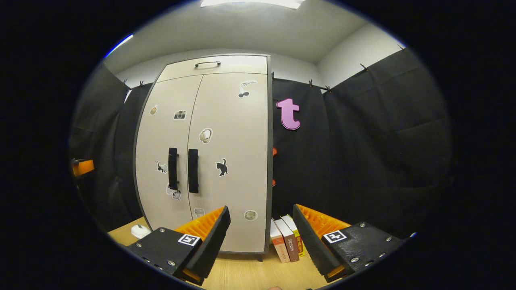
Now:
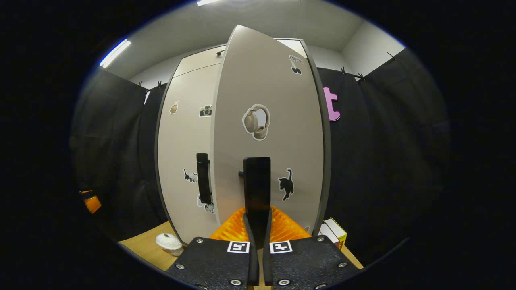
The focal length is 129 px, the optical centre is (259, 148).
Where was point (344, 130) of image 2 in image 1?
[302, 138]
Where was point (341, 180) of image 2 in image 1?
[296, 178]
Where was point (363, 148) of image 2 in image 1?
[318, 152]
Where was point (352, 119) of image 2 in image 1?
[311, 128]
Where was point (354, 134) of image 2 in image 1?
[310, 140]
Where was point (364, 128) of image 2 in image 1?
[321, 135]
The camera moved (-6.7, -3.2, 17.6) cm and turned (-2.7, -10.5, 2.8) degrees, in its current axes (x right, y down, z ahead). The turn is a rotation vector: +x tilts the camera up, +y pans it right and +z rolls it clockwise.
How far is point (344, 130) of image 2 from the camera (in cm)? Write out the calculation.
Match in image 1: (302, 138)
Lens distortion: too large to triangulate
Depth by eye ~ 69.2 cm
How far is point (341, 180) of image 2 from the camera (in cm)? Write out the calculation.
Match in image 1: (296, 178)
Lens distortion: too large to triangulate
Depth by eye ~ 66.7 cm
